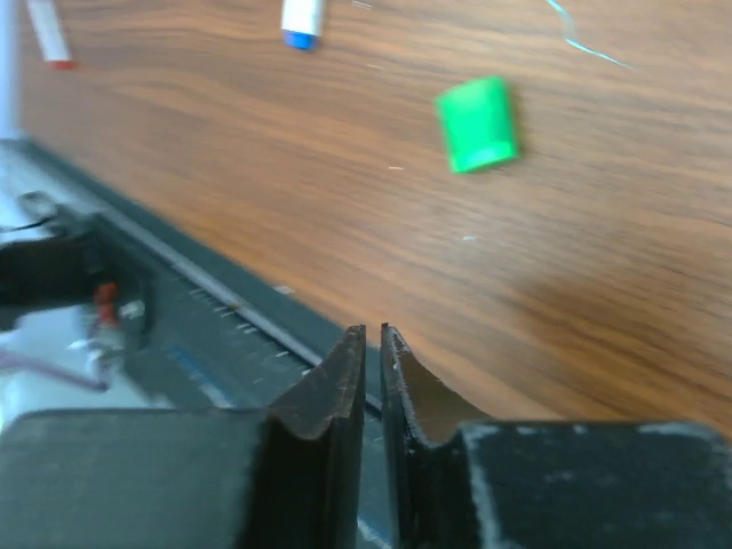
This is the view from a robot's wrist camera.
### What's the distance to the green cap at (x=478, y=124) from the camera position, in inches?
Roughly 6.6 inches from the viewpoint.

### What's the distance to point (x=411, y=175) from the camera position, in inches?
Roughly 8.0 inches from the viewpoint.

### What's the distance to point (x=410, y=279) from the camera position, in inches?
Roughly 8.4 inches from the viewpoint.

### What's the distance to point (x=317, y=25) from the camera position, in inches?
Roughly 8.8 inches from the viewpoint.

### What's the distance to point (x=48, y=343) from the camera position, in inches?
Roughly 21.0 inches from the viewpoint.

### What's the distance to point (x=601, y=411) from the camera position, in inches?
Roughly 6.6 inches from the viewpoint.

